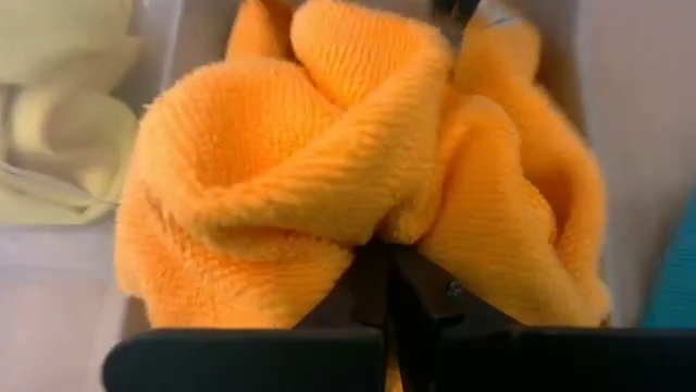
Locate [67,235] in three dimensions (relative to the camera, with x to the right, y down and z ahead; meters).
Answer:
(-0.178, 0.023, 0.220)

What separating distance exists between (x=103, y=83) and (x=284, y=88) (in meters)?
0.150

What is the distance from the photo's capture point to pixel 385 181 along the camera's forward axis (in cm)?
8.4

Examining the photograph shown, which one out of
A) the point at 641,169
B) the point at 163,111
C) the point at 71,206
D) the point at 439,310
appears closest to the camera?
the point at 439,310

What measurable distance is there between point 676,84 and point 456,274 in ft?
0.540

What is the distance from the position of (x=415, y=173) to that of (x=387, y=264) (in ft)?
0.077

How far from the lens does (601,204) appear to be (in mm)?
98

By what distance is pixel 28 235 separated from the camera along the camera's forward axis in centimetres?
22.6

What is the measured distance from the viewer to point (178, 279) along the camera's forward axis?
0.289ft

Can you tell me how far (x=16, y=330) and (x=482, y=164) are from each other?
0.282 meters

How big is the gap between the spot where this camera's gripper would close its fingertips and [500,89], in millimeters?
66

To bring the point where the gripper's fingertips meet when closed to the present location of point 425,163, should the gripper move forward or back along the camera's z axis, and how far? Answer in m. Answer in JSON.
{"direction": "back", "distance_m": 0.020}

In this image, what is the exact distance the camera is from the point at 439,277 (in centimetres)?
7.8

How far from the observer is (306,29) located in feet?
0.321

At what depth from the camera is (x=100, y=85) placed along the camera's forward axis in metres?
0.181

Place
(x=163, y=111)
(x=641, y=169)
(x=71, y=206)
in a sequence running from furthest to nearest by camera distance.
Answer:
(x=71, y=206)
(x=641, y=169)
(x=163, y=111)

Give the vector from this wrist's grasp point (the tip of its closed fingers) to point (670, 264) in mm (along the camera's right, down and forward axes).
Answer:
(115, 6, 26)

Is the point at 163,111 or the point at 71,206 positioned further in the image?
the point at 71,206

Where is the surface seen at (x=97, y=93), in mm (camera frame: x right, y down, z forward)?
(-132, -55, 181)

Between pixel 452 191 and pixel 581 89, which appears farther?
pixel 581 89

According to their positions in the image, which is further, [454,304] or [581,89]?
[581,89]

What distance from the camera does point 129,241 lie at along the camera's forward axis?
0.296 ft

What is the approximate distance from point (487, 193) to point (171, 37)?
9.67 inches

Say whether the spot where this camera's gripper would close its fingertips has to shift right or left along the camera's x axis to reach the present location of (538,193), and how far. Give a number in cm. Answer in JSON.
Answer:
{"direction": "right", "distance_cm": 4.1}

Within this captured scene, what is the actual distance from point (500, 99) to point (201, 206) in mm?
93

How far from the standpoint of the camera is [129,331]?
194mm

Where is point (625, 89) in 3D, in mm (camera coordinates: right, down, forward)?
(135, -54, 170)
